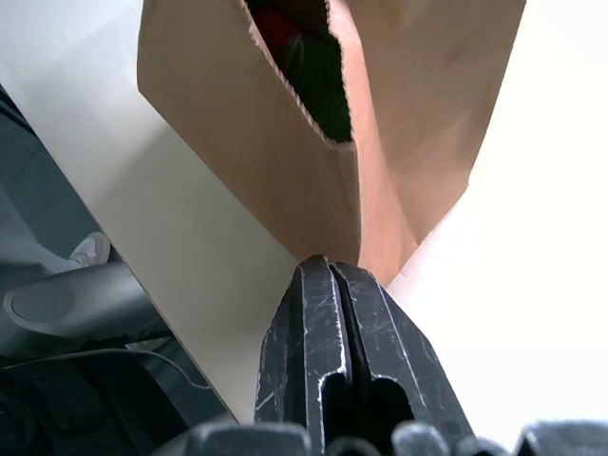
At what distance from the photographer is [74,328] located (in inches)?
15.57

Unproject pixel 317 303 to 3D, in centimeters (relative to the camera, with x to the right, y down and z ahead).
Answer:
(0.3, 1.4, 6.8)

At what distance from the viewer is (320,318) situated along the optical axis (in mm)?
65

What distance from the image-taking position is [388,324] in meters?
0.07

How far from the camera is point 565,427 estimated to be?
0.05m

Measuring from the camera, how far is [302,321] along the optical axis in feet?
0.21

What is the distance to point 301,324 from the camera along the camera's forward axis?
0.06m

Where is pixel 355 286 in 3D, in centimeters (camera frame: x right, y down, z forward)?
(1.1, 1.1, 7.2)

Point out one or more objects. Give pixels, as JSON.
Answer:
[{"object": "green plush toy", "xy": [329, 101]}, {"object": "red plush toy", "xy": [279, 24]}]

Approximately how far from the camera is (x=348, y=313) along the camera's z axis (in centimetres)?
6.8

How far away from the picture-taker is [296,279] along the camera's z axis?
0.246 ft
